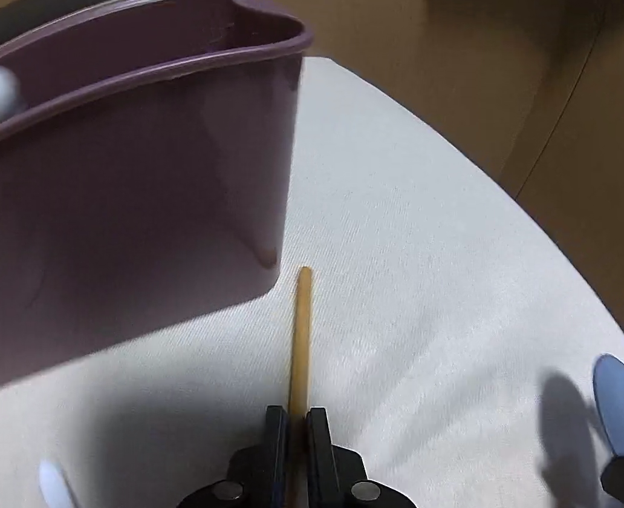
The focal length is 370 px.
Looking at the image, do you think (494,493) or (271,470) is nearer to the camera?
(271,470)

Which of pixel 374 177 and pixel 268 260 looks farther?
pixel 374 177

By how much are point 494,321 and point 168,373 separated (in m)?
0.146

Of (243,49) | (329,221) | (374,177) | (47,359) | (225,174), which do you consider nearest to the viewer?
(243,49)

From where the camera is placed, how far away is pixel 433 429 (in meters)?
0.126

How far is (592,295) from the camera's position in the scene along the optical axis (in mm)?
178

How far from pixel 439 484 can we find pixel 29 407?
0.169 metres

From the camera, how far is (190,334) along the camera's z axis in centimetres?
14.1

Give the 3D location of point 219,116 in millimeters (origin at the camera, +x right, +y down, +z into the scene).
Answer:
(-21, -32, 81)

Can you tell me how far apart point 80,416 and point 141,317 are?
4.8 centimetres

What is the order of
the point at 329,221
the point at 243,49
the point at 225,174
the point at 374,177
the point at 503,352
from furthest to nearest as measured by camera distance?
the point at 374,177 > the point at 329,221 > the point at 503,352 > the point at 225,174 > the point at 243,49

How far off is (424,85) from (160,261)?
1.428 ft

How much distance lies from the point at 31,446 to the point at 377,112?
0.285 meters

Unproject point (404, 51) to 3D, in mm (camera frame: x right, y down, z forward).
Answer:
(106, -234, 372)

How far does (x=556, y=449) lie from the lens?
0.400 feet

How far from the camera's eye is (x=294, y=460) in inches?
4.45

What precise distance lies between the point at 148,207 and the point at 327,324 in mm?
87

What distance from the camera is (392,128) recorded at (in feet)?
0.808

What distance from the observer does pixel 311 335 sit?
146mm

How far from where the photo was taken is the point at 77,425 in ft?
0.366

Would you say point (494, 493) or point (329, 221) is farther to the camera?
point (329, 221)

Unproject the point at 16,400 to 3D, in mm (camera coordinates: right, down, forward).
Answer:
(-127, 56, 112)

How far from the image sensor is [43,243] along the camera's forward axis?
80mm
